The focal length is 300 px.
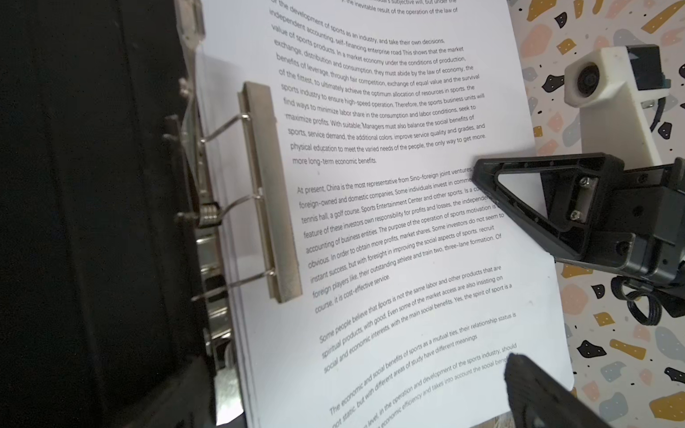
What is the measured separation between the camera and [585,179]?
0.595ft

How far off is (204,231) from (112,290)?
28mm

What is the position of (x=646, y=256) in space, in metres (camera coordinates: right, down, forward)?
(0.167, 0.022, 0.154)

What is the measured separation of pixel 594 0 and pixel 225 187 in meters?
0.756

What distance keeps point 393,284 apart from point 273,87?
11.7 centimetres

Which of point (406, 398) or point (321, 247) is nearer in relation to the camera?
point (321, 247)

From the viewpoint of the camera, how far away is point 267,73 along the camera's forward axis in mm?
133

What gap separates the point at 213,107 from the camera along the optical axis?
0.372 ft

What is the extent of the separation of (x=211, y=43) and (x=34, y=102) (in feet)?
0.189

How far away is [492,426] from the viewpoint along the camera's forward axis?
28.0cm

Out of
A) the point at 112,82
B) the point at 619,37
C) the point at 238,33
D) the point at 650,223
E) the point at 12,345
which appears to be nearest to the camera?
the point at 12,345

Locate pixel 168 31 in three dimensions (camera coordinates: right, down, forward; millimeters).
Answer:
(-59, -58, 103)

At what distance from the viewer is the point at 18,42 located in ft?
0.252

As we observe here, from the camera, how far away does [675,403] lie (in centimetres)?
48.8

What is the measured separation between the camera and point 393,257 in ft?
0.576

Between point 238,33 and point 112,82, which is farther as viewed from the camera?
point 238,33

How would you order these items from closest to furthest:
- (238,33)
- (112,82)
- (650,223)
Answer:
(112,82), (238,33), (650,223)

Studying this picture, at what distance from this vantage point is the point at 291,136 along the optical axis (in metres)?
0.138

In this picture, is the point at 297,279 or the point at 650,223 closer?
the point at 297,279

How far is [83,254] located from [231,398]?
0.062m

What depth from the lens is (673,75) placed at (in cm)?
46.7

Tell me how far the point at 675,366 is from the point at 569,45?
1.884ft

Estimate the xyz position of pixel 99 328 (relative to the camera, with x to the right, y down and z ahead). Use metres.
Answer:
(-0.063, 0.028, 0.081)
